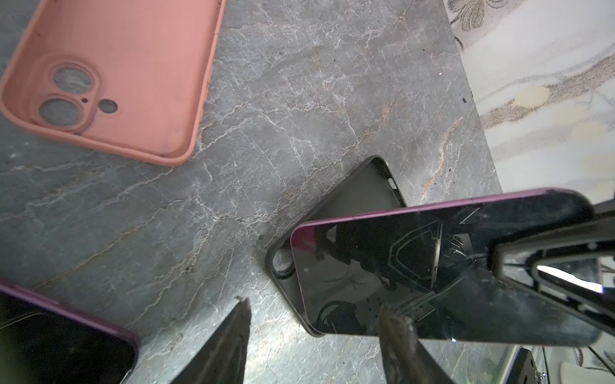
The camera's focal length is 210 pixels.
The depth of the dark phone case seen at (x=366, y=194) relative to the salmon-pink case seen at (x=105, y=80), from the camera's perspective: farther.
If the salmon-pink case seen at (x=105, y=80) were picked up and set down at the dark phone case seen at (x=366, y=194), it would have traveled across the image to the right.
best vertical move in the frame to get away from the salmon-pink case seen at (x=105, y=80): down
the on-screen vertical direction for getting the dark phone case seen at (x=366, y=194) to the salmon-pink case seen at (x=105, y=80) is up
